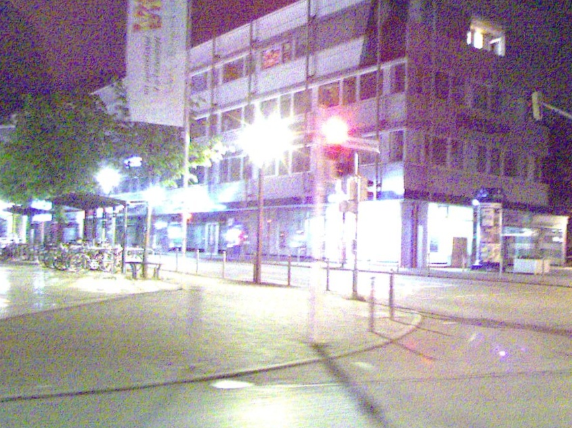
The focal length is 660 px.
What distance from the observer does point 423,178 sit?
3465 centimetres

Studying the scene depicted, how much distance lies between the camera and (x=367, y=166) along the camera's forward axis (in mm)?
36274

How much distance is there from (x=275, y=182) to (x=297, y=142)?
3.02 meters

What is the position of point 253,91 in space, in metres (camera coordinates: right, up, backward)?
(-2.08, 8.02, -46.04)

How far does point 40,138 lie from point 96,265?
7.06m

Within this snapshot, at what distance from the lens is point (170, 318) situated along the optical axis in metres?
11.5

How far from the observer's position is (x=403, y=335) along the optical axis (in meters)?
10.4

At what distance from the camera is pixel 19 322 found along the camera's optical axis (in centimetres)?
1057

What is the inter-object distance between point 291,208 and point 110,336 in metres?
36.2

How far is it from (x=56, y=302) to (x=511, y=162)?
33.2 meters

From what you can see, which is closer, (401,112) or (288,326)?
(288,326)

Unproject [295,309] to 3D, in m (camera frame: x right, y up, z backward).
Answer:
(0.21, -1.81, -13.03)

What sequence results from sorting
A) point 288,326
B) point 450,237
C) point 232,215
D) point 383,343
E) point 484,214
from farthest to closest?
point 232,215
point 450,237
point 484,214
point 288,326
point 383,343

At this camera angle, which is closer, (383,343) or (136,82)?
(383,343)

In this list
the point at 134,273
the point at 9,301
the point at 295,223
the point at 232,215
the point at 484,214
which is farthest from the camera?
the point at 232,215

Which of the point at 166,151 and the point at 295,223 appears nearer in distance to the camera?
the point at 166,151

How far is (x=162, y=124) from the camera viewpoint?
64.3 ft

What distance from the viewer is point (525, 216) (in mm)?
41848

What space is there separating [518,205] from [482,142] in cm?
469

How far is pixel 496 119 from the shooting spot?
38.7 m

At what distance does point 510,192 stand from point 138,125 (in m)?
25.9

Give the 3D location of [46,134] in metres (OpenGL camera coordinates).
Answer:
(-10.24, 3.30, -30.45)

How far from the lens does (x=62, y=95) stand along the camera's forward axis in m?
29.1
